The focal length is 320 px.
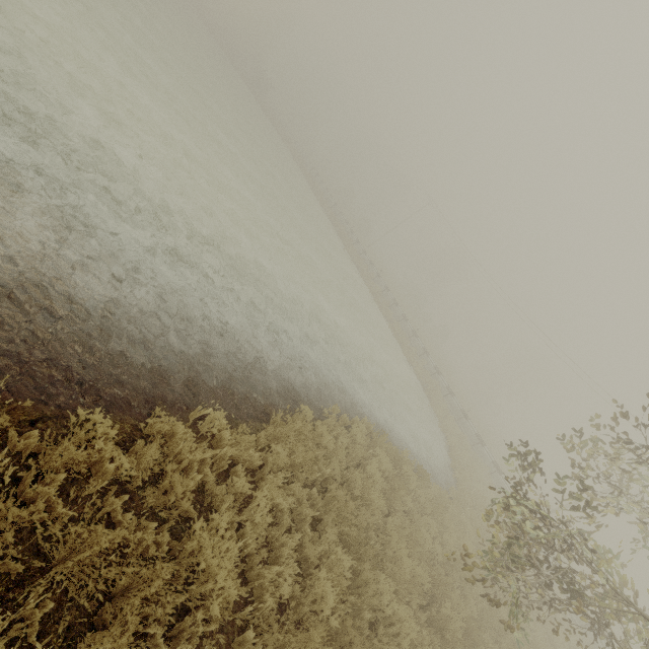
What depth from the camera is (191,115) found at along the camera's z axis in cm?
1703

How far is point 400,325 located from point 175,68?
23915 millimetres

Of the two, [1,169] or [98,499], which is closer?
[98,499]

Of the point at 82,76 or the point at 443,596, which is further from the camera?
the point at 82,76

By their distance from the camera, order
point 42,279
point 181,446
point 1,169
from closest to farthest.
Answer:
point 181,446
point 42,279
point 1,169

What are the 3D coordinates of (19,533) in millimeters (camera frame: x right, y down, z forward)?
(-2654, 1824, 2826)

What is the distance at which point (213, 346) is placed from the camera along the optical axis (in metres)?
6.60

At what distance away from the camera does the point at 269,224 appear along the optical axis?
53.5 ft

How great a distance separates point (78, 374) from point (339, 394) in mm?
7365

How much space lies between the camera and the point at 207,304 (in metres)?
7.36

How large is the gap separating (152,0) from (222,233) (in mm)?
32234

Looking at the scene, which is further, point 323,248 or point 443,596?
point 323,248

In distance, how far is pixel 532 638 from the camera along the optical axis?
11180mm

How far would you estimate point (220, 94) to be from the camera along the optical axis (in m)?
28.2

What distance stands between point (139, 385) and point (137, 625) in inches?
106

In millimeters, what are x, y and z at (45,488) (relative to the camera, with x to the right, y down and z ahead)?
(-2499, 1465, 2902)

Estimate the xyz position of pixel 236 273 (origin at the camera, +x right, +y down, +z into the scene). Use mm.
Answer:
(-2619, -1529, 9688)

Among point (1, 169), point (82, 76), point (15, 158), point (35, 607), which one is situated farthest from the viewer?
point (82, 76)

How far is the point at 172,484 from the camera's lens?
3.68m

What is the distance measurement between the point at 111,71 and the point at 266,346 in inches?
468

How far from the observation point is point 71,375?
13.0 feet

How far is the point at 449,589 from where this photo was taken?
7449 millimetres
